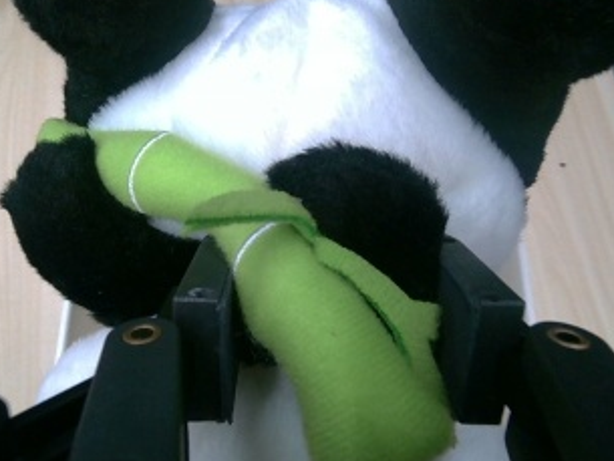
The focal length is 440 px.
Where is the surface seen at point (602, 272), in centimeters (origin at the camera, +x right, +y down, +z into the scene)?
(23.3, 3.3, 35.6)

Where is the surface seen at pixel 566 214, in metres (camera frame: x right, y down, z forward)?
(0.211, -0.013, 0.366)

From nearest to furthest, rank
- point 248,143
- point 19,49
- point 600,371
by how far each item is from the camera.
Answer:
point 600,371 < point 248,143 < point 19,49

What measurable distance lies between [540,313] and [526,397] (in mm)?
308

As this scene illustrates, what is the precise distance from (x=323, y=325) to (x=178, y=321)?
0.023 m

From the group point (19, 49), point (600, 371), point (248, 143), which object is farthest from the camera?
point (19, 49)

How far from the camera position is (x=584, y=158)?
0.383 meters

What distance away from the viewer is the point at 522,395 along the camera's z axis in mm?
70

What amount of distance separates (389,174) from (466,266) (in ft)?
0.072

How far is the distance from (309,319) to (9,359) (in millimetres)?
304

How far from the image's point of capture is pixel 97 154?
8.6 centimetres

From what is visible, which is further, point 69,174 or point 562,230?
point 562,230

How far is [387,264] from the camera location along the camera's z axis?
0.080 meters

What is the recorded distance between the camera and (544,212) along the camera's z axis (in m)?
0.364

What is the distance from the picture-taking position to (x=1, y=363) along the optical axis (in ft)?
0.933

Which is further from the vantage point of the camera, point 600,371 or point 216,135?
point 216,135

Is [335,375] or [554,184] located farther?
[554,184]

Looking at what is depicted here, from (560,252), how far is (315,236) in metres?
0.344

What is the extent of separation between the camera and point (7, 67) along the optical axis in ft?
1.116

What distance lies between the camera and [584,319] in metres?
0.344

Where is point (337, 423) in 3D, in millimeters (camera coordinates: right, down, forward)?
(5, 29, 67)

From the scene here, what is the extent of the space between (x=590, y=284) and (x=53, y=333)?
0.402 meters

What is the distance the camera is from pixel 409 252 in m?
0.080
